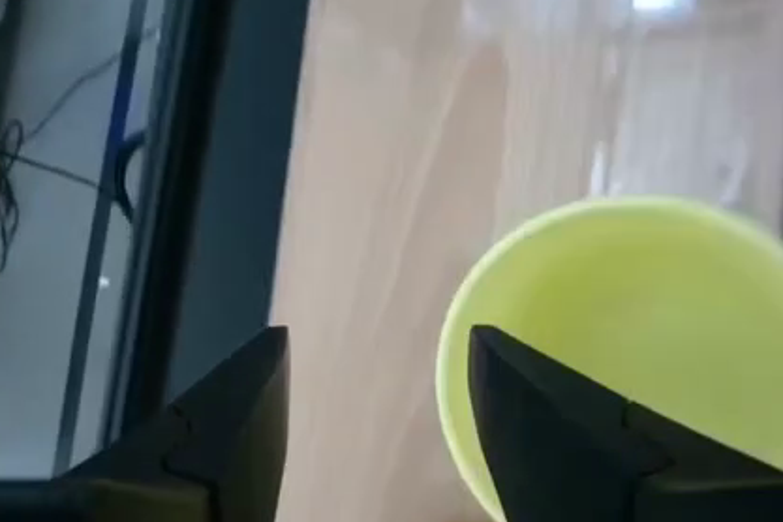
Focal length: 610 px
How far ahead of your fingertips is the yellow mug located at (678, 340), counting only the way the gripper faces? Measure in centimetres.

9.2cm

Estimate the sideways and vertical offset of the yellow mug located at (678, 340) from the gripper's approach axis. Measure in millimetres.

right: 113mm, down: 46mm

